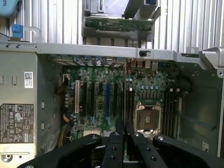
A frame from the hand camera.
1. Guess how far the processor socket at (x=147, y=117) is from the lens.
39.4 cm
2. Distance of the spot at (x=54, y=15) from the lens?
37.1 cm
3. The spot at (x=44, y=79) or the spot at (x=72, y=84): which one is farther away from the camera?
the spot at (x=72, y=84)
